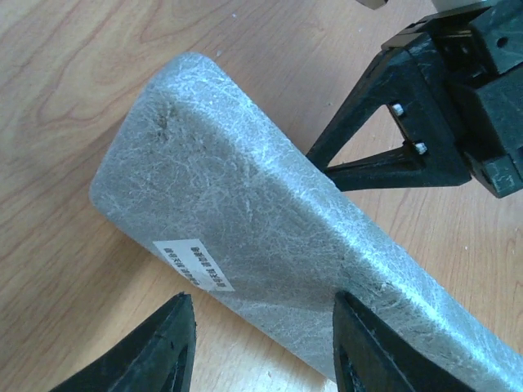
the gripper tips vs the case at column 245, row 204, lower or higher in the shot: Lower.
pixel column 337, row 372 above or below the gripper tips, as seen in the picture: Below.
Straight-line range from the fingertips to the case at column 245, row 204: 0.03 m.
